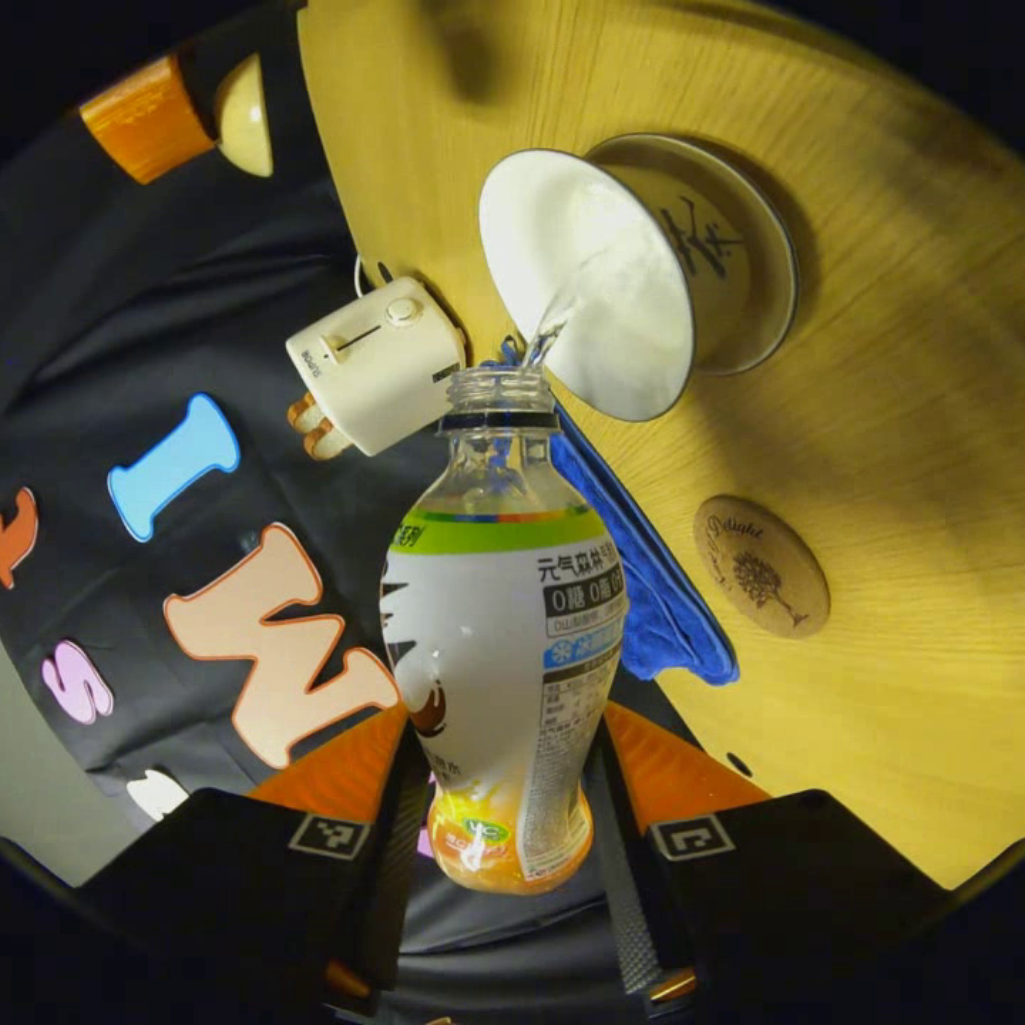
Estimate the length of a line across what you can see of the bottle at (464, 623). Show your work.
True span ≈ 5.3 cm
Edges: (380, 611), (619, 646)
Span in the image = √((619 - 380)² + (646 - 611)²) = 242 px
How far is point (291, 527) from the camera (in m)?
0.636
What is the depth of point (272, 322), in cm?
63.9
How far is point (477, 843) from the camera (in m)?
0.103
